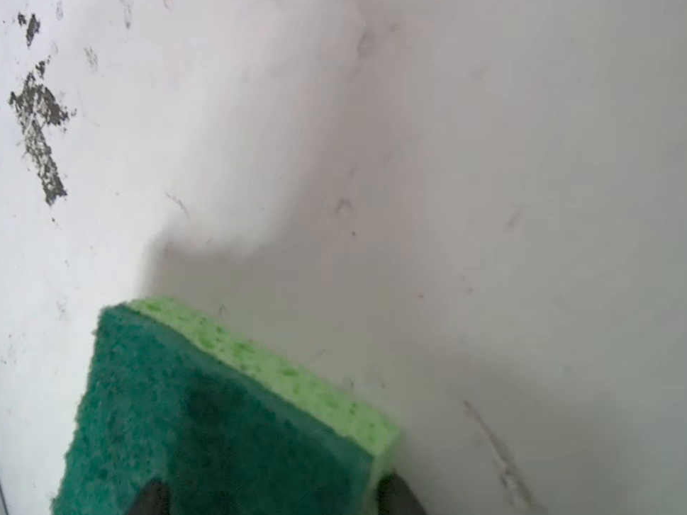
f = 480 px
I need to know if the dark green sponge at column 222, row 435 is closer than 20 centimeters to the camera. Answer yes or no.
Yes
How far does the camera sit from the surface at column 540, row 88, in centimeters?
About 9.2 centimeters
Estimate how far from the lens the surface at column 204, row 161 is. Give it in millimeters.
About 120 millimeters
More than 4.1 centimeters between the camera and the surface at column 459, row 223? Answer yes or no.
Yes
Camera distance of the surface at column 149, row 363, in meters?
About 0.099 meters
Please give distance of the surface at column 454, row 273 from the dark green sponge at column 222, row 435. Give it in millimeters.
About 53 millimeters
